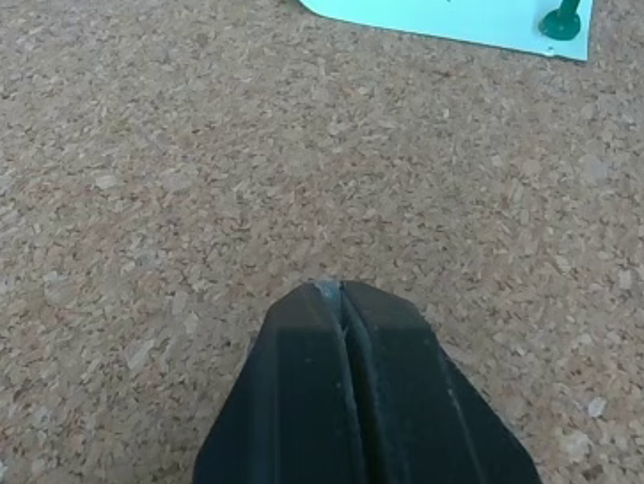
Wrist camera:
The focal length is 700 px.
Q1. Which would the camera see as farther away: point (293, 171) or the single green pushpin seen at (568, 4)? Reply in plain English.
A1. That would be the single green pushpin seen at (568, 4).

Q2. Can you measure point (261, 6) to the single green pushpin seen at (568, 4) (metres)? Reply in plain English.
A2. About 0.065 m, straight-line.

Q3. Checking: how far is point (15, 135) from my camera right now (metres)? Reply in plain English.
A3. The camera is 0.127 m from point (15, 135).

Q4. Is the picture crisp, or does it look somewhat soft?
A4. It looks somewhat soft, with fine details slightly blurred.

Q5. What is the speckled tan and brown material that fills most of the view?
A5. It appears to be cork, like the surface of a cork board.

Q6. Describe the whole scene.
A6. A speckled brown cork surface fills most of the view, with dark gripper fingers reaching in from the bottom edge. At the top, part of a pale turquoise sheet is visible, with a dark green pushpin near its right corner.

